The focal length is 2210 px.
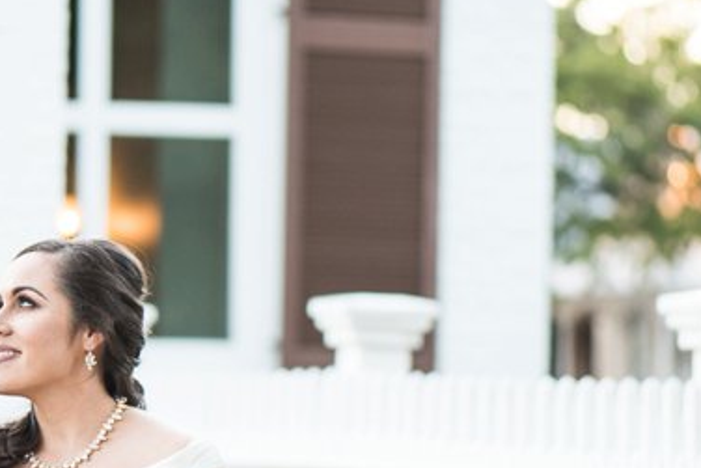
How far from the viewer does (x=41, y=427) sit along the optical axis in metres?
4.17

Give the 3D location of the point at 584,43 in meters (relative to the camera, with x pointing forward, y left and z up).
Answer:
(41.86, -4.38, 3.56)

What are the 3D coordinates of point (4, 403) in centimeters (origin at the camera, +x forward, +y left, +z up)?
(809, 127, -62)

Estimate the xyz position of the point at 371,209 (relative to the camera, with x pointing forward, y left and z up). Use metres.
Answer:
(9.34, -0.09, 0.10)

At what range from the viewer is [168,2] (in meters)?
9.22

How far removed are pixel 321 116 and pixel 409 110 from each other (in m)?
0.40

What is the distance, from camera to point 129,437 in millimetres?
4138

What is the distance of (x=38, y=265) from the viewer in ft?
13.6

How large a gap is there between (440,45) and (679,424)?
356cm

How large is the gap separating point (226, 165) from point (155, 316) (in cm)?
80

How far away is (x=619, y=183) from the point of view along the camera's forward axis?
43.9 m

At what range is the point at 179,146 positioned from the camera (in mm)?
9150

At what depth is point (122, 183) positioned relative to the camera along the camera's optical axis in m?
9.11

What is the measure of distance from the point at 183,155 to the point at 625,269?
159 feet

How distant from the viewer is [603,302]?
5689 cm

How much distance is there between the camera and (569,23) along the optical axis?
136 ft

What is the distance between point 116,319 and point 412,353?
5.12 m
